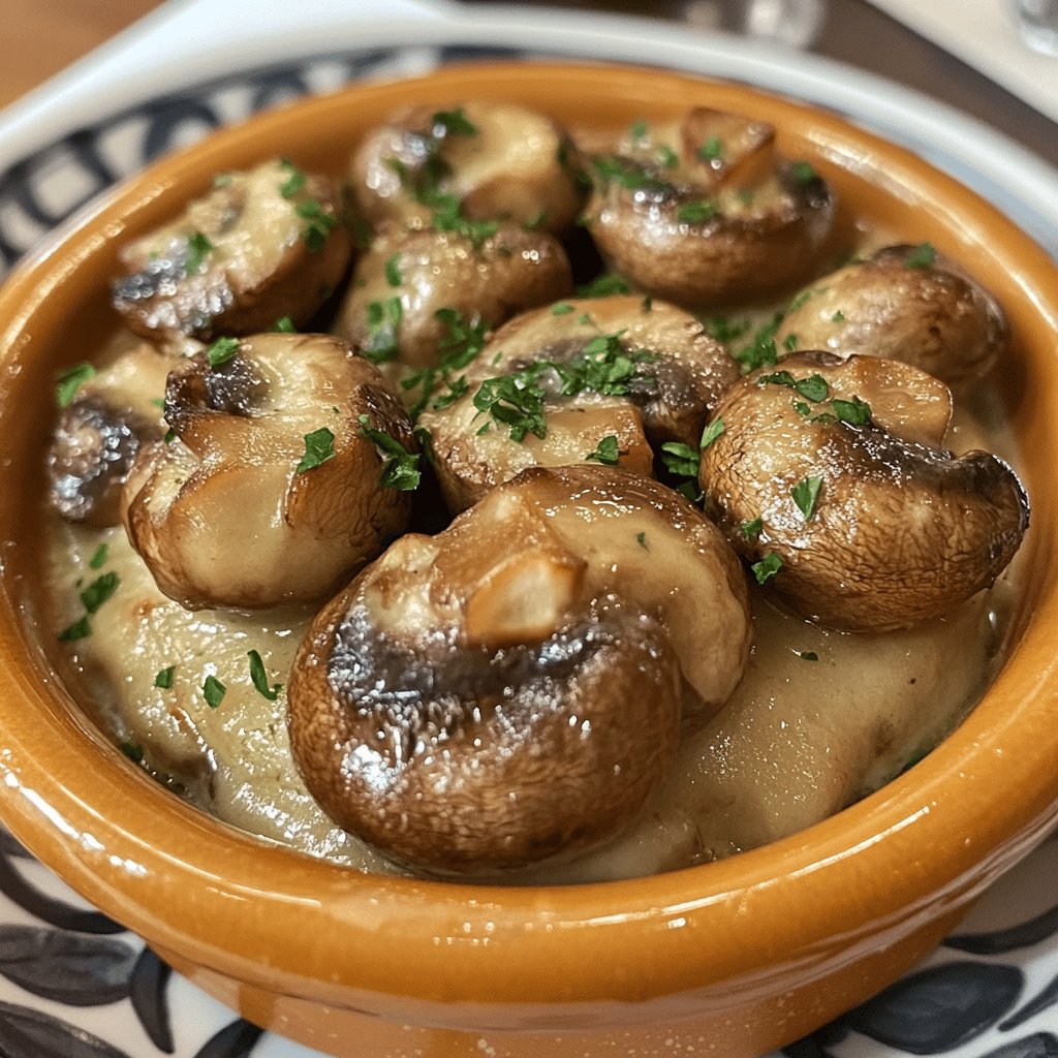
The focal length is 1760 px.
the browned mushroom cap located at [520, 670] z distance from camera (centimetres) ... 16.3
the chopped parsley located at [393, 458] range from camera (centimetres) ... 18.6
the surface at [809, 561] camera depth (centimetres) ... 17.6
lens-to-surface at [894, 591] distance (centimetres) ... 17.7
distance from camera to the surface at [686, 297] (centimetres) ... 21.6
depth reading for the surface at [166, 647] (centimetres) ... 19.2
